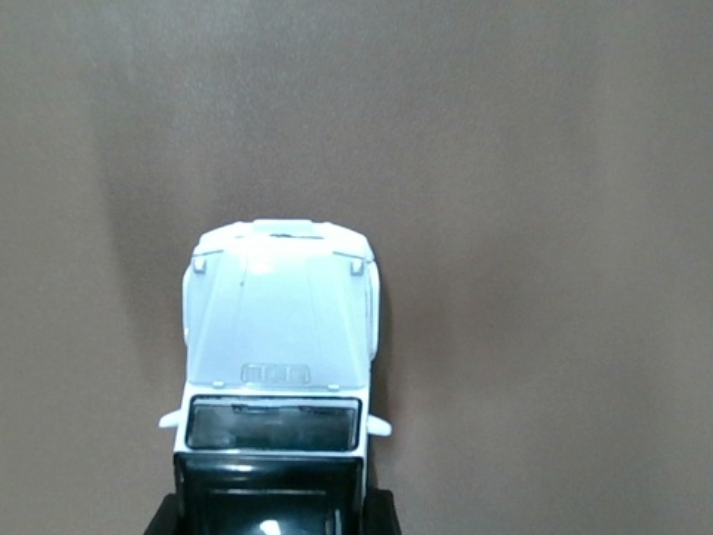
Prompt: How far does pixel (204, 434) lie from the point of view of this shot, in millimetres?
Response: 125 millimetres.

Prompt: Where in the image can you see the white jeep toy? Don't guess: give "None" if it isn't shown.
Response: (278, 387)

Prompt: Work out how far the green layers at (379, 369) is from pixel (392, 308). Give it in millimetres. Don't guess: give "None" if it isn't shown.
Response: None

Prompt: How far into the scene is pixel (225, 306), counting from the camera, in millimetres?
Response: 138 millimetres.

